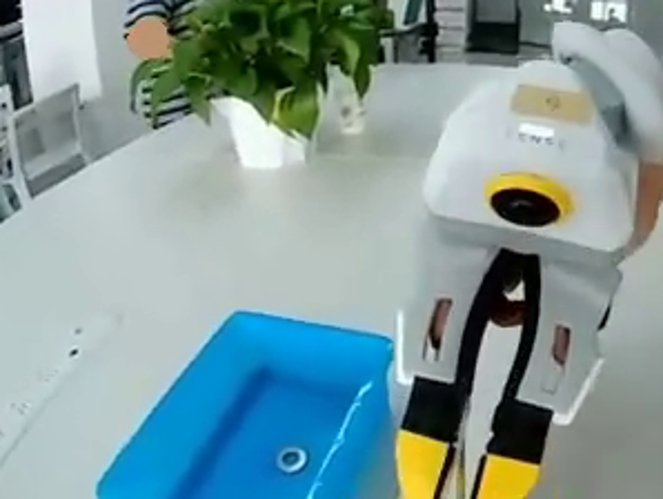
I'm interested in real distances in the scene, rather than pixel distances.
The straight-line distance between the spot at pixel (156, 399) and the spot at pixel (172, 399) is 0.08 m.
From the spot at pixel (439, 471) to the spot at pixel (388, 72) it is 1.60 m.
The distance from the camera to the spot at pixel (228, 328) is 0.32 m.
